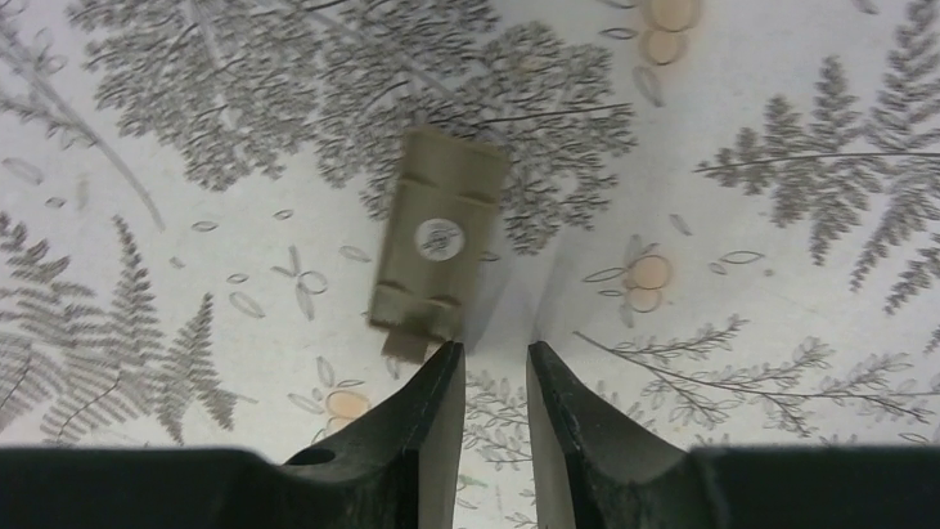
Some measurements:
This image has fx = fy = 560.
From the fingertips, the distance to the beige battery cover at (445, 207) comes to 4.2 centimeters.
